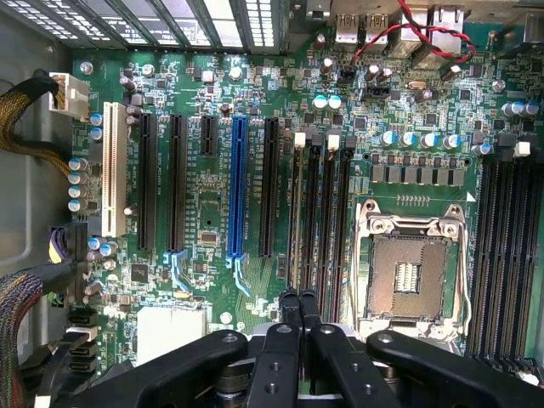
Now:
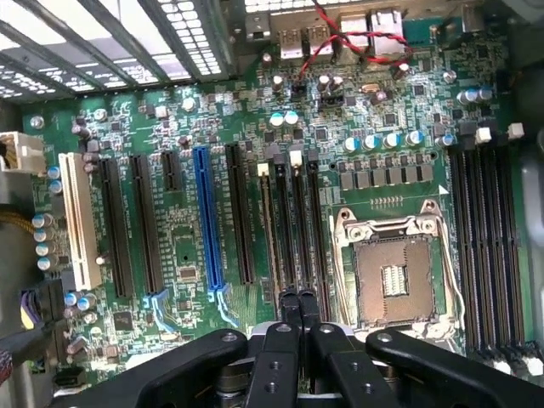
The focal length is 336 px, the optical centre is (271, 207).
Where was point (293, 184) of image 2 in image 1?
[325, 167]
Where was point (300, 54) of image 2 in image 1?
[355, 40]
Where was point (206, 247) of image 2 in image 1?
[231, 215]
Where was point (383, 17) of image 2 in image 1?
[446, 14]
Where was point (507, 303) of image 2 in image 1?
[513, 317]
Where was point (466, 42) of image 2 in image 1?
[521, 54]
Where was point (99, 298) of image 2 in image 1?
[121, 248]
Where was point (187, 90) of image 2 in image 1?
[236, 59]
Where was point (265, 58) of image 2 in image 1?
[319, 39]
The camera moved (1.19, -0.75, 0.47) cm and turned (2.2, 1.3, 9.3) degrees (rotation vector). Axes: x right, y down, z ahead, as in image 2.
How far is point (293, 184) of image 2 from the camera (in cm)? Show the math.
Same point in image 1: (325, 167)
Lens distortion: small
Without the rotation = (325, 167) rotated by (-2.2, -1.3, -9.3) degrees = (311, 173)
Shift in x = 311 - 293 = 18 px
Pixels from centre = 311 - 271 = 40 px
Depth = (focal length * move right - pixels from centre * move ahead) / shift = (336 * 1.19 - 40 * 0.47) / 18 = (399.84 - 18.8) / 18 = 381.04 / 18 = 21.2 cm
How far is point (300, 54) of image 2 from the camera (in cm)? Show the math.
Same point in image 1: (355, 40)
Lens distortion: small
Without the rotation = (355, 40) rotated by (-2.2, -1.3, -9.3) degrees = (319, 46)
Shift in x = 319 - 300 = 19 px
Pixels from centre = 319 - 271 = 48 px
Depth = (focal length * move right - pixels from centre * move ahead) / shift = (336 * 1.19 - 48 * 0.47) / 19 = (399.84 - 22.56) / 19 = 377.28 / 19 = 19.9 cm
